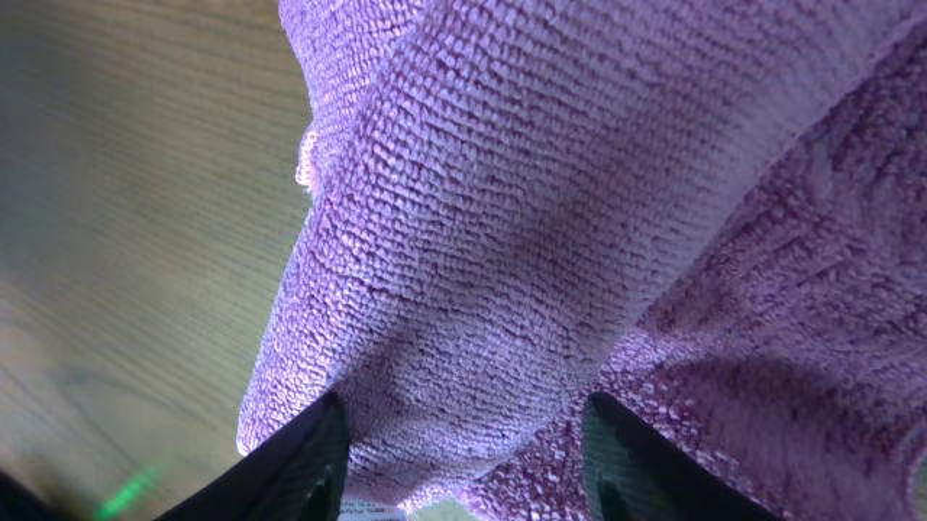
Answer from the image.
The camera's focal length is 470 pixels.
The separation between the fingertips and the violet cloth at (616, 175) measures 5.8 centimetres.
